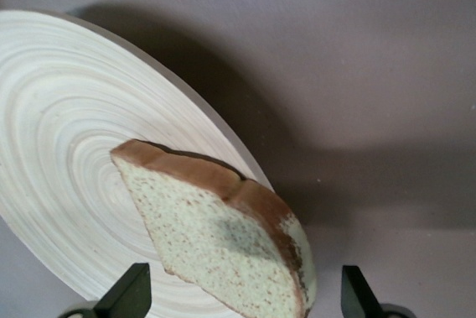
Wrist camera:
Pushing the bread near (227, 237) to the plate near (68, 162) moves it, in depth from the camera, farther
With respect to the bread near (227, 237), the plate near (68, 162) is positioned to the left in the frame.
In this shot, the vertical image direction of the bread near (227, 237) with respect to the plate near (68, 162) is down.
